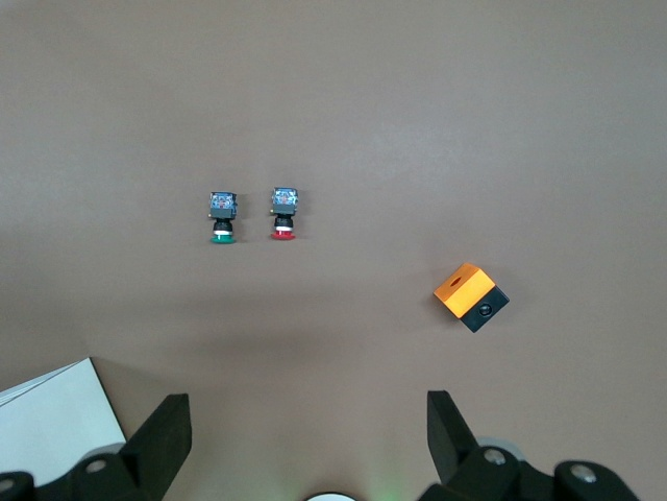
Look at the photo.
The camera depth at the orange block is 23 inches.
Edge to edge, the orange block spans 3 inches.
